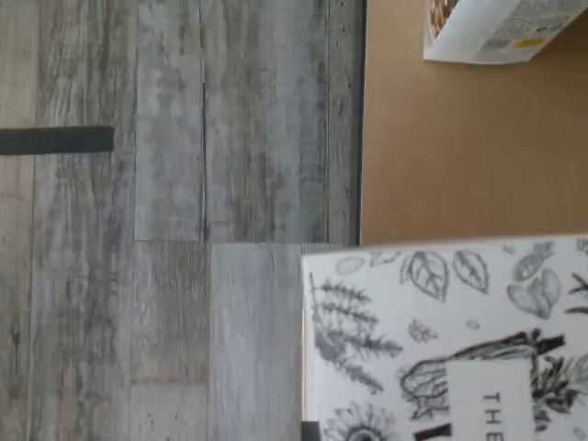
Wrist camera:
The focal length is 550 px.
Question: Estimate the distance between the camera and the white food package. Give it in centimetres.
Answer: 26.0 centimetres.

